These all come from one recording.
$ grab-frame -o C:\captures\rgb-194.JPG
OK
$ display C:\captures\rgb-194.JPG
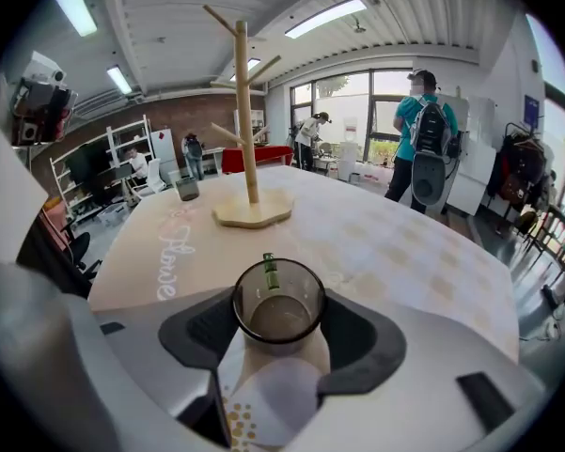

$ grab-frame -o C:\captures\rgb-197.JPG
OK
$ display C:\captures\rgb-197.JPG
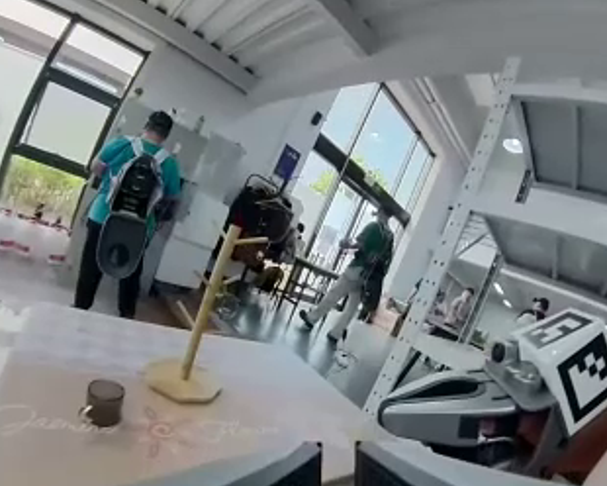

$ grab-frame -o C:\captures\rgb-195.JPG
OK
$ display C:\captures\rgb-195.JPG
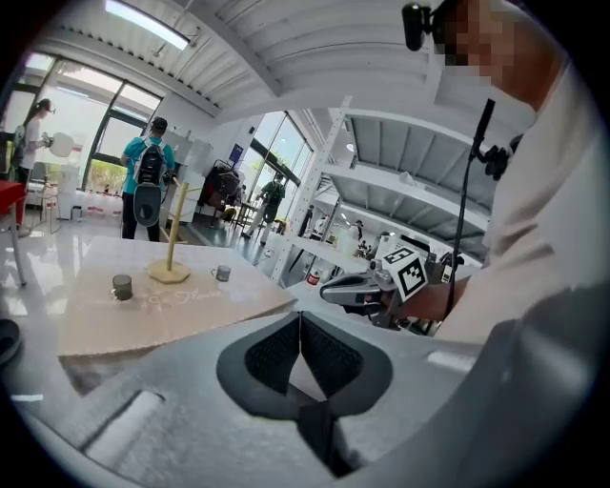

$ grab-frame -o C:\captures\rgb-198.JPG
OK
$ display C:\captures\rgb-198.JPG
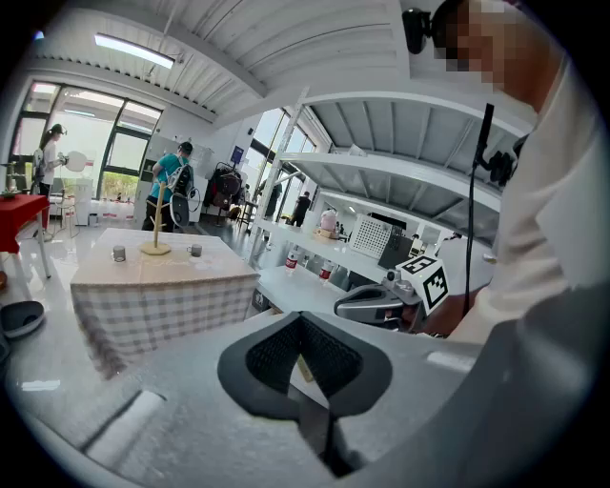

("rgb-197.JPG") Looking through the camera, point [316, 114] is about 4.29 m away.
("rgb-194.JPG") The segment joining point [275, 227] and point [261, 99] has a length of 5.90 m.
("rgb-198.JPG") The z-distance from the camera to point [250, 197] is 4.52 m.
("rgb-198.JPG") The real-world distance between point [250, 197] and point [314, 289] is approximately 4.35 m.
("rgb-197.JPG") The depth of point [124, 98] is 3.01 m.
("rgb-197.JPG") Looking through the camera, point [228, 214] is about 3.59 m away.
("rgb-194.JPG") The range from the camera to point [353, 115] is 2.57 m.
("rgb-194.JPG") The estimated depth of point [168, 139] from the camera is 2.71 m.
